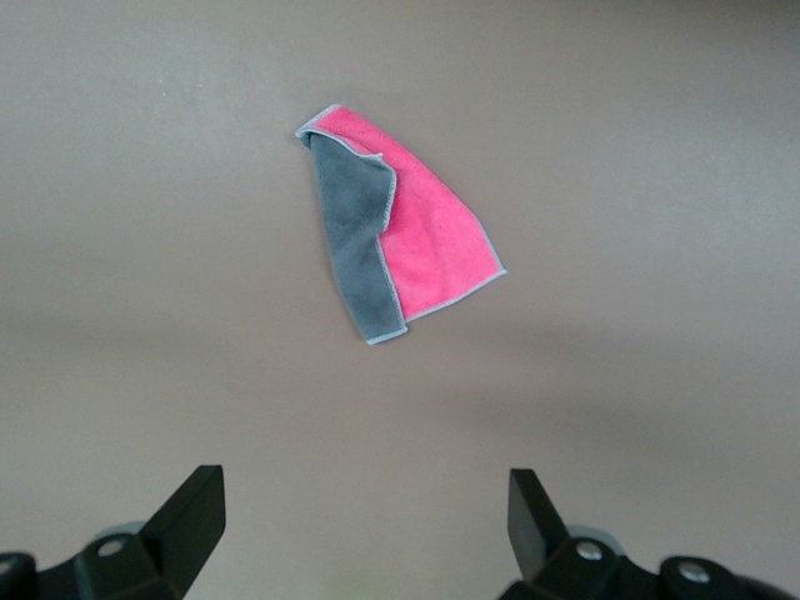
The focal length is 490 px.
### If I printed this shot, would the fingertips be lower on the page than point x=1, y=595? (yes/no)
no

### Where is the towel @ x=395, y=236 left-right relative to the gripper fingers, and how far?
right: 0.6 cm

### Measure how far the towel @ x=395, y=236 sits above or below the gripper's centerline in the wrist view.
up: 8.7 cm

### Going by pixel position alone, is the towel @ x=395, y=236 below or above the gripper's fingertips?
above

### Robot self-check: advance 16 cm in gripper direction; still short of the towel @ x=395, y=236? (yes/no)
yes

